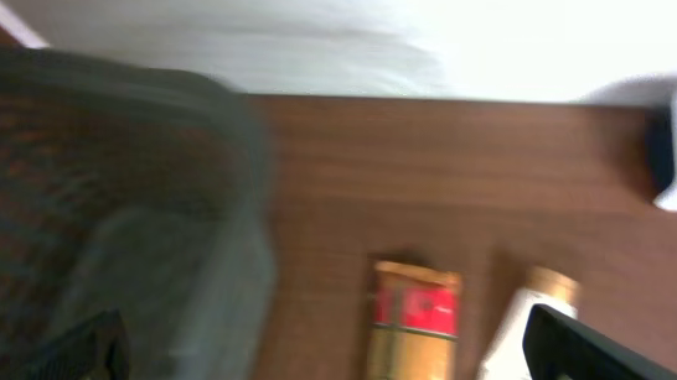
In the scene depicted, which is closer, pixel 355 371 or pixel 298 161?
pixel 355 371

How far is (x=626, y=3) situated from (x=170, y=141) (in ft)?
1.451

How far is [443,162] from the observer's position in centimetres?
52.8

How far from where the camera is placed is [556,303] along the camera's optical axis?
1.370 ft

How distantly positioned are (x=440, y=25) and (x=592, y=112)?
0.856 feet

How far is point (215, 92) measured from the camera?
245mm

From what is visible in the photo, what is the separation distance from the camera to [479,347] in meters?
0.445

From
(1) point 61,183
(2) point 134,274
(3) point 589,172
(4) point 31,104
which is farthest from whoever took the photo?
(3) point 589,172

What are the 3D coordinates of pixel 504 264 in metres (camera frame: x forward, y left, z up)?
(0.476, -0.194, -0.087)

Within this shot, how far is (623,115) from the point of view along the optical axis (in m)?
0.536

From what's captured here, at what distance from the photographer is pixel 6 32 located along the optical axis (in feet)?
1.588

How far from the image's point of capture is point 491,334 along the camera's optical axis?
448 millimetres

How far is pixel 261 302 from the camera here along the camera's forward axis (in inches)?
17.91

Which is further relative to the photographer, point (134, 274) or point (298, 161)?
point (298, 161)

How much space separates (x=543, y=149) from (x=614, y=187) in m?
0.093

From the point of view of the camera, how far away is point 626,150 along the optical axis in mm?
518

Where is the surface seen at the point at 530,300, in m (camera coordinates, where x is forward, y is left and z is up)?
(0.429, -0.202, -0.117)

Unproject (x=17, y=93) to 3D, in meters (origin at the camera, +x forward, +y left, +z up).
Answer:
(0.292, 0.240, 0.073)

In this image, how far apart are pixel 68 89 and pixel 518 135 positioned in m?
0.500

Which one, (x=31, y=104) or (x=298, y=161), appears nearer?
(x=31, y=104)

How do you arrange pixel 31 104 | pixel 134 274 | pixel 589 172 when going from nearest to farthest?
pixel 31 104 → pixel 134 274 → pixel 589 172

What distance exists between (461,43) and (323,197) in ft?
0.809

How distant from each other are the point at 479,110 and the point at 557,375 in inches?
20.24
